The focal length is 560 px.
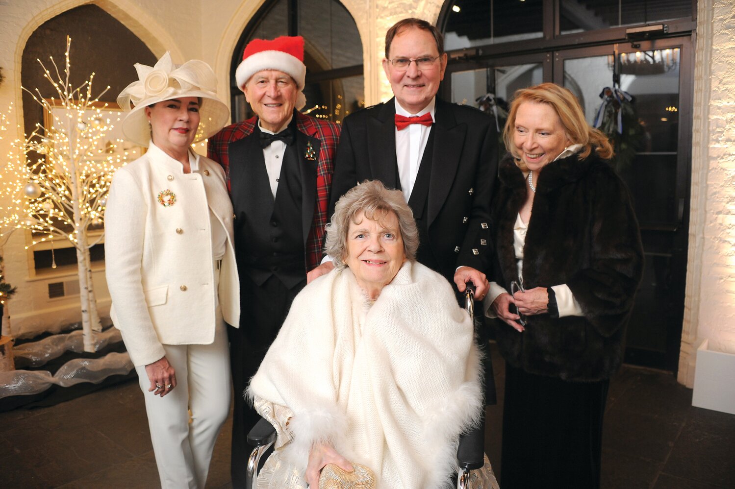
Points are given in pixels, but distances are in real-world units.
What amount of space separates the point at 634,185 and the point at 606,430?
1995mm

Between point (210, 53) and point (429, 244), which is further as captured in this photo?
point (210, 53)

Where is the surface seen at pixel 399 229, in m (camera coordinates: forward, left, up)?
(1.91, -0.11, 0.05)

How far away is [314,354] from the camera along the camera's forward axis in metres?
1.76

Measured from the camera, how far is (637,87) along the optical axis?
426cm

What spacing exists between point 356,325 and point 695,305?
3125 mm

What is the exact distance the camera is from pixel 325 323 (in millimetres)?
1786

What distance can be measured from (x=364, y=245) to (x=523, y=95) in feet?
2.73

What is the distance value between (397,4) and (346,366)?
14.2ft

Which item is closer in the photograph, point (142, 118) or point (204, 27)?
point (142, 118)

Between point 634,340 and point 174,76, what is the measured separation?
400 centimetres

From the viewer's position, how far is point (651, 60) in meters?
4.16

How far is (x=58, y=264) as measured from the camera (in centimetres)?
578

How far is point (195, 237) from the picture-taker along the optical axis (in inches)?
85.4

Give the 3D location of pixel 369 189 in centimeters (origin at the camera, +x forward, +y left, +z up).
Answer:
(190, -1, 19)

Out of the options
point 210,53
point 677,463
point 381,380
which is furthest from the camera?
point 210,53

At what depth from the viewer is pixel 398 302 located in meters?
1.80

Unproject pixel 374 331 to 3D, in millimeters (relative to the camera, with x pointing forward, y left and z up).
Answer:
(1770, -22, -275)

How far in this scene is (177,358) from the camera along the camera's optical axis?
7.32 ft

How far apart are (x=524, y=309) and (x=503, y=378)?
2.48 metres

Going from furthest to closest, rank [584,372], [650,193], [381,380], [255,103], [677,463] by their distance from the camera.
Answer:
[650,193] → [677,463] → [255,103] → [584,372] → [381,380]

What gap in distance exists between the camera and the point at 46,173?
5.60 meters

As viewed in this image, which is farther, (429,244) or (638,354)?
(638,354)
